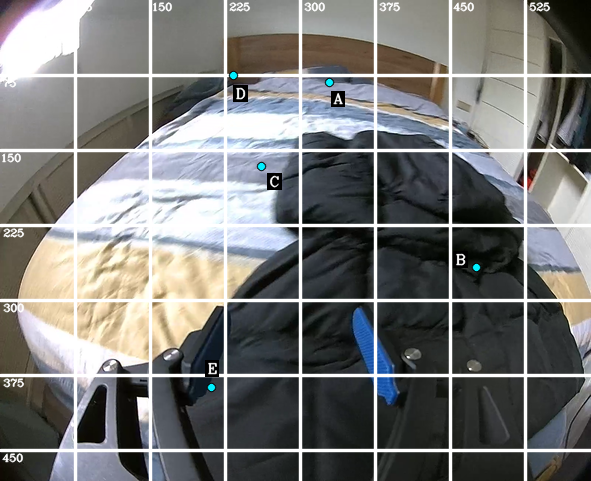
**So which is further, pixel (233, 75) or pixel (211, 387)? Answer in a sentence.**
Comparing pixel (211, 387) and pixel (233, 75), the more distant object is pixel (233, 75).

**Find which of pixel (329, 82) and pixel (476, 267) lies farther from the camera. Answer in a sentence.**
Of the two, pixel (329, 82) and pixel (476, 267), the farther is pixel (329, 82).

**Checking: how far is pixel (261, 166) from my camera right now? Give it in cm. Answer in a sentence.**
The depth of pixel (261, 166) is 49.4 centimetres.

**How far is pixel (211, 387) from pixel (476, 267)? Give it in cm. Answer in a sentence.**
Pixel (211, 387) and pixel (476, 267) are 33.9 centimetres apart.

